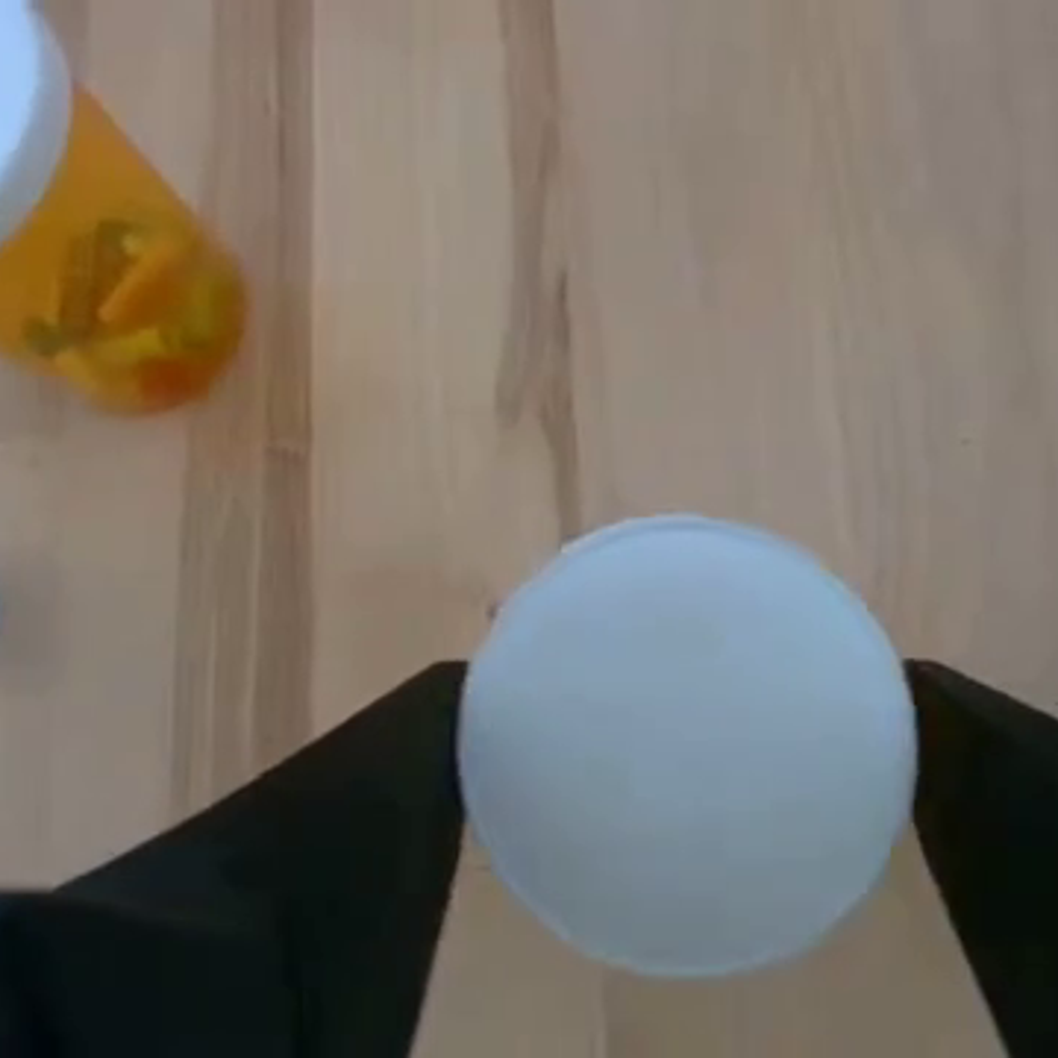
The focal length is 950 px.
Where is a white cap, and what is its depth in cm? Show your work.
Position in the image: (686, 700)
Endpoints: (459, 746), (915, 746)
Size in the image = 915 - 459 = 456 px
Actual size: about 4.4 cm
Depth = focal length * actual size / size in the image = 950 * 4.4 / 456 = 9.2 cm
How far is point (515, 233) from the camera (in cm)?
17.4
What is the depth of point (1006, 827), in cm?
8.2
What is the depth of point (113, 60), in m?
0.187
